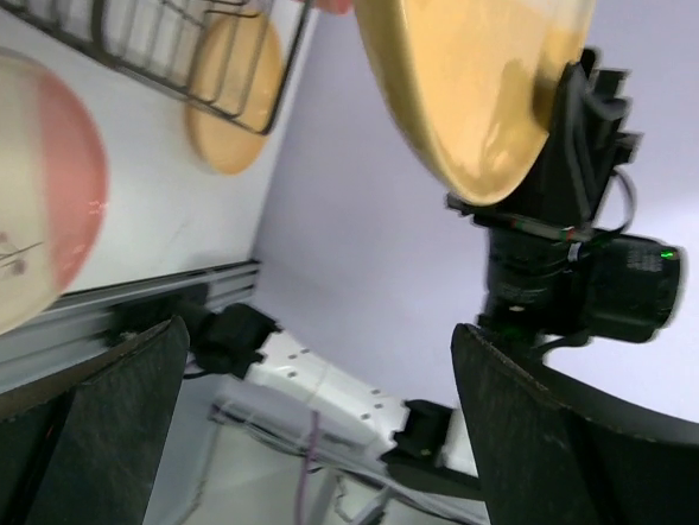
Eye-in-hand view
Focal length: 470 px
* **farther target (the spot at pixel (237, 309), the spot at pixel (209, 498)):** the spot at pixel (209, 498)
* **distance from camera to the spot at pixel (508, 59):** 17 centimetres
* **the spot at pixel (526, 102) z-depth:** 19 centimetres
